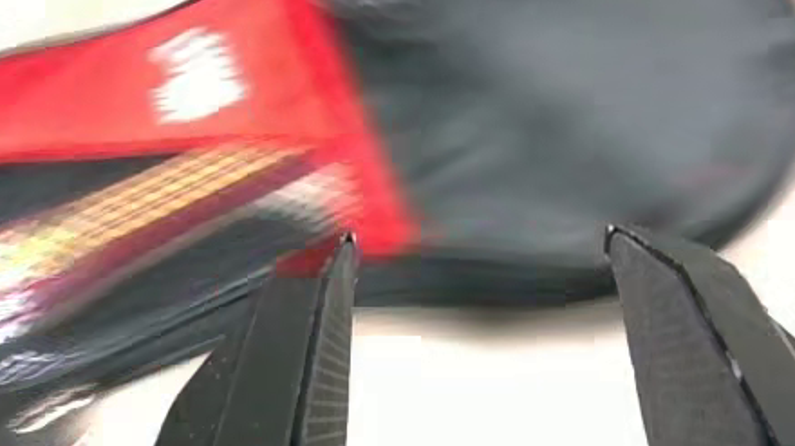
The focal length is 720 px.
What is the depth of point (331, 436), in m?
0.073
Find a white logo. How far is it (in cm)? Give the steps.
Pixel: (201, 83)
Edge pixels: (156, 89), (232, 61)
Size in the image = sqrt((232 - 156)^2 + (89 - 61)^2) = 81 px
Actual size ≈ 2.5 cm
Distance from the camera = focal length * actual size / size in the image = 720 * 2.5 / 81 = 22.2 cm
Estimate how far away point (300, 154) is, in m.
0.210
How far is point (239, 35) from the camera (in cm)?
23.0
